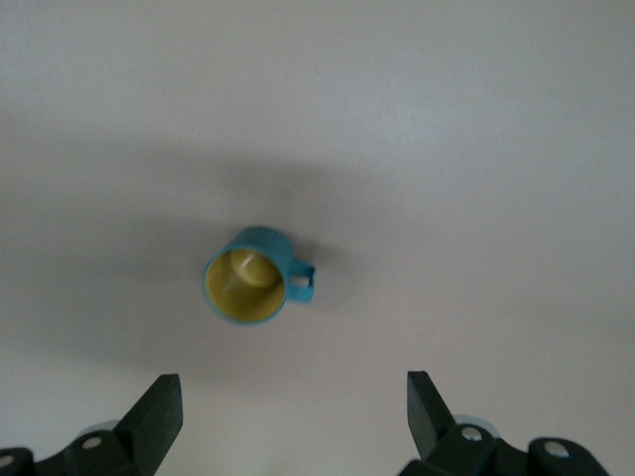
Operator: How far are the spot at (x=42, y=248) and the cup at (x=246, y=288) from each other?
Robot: 259 mm.
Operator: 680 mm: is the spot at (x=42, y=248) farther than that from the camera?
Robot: No.
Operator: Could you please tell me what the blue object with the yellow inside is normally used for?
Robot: Holding drinks
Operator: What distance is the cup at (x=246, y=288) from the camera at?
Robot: 447 mm.
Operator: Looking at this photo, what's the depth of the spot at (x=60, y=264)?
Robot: 469 mm.
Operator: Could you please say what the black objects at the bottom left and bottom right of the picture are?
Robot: They are the fingers of the gripper.
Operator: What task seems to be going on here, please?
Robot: Possibly reaching for an object to pick up
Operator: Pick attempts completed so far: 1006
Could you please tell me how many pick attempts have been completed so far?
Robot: So far, 1006 pick attempts have been completed.
